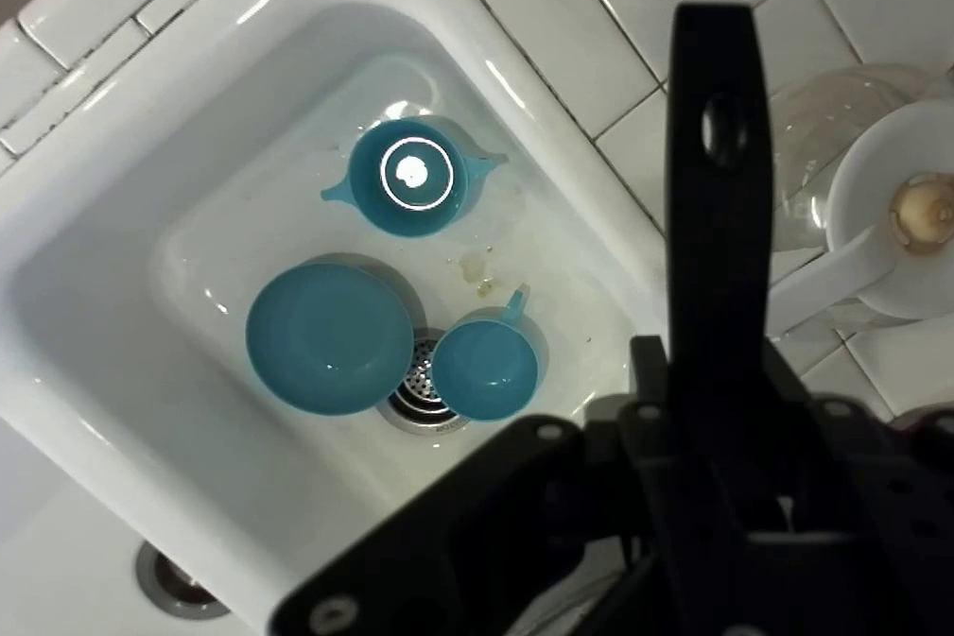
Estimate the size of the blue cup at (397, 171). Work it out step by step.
Real size ≈ 10.0 cm
Edges: (354, 149), (464, 207)
Size in the image = sqrt((464 - 354)^2 + (207 - 149)^2) = 124 px
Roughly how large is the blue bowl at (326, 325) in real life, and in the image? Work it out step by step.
Real size ≈ 14.5 cm
Edges: (246, 330), (411, 348)
Size in the image = sqrt((411 - 246)^2 + (348 - 330)^2) = 166 px
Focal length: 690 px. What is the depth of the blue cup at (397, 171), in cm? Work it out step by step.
Distance = focal length * real size / size in the image = 690 * 10.0 / 124 = 55.6 cm
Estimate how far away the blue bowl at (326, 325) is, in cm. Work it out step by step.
Distance = focal length * real size / size in the image = 690 * 14.5 / 166 = 60.3 cm
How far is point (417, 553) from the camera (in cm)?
9.2
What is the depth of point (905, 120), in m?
0.318
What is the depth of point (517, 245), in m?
0.659
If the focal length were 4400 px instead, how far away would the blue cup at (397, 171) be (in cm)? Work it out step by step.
Distance = focal length * real size / size in the image = 4400 * 10.0 / 124 = 354.8 cm
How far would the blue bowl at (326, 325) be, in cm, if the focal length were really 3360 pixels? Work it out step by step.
Distance = focal length * real size / size in the image = 3360 * 14.5 / 166 = 293.5 cm
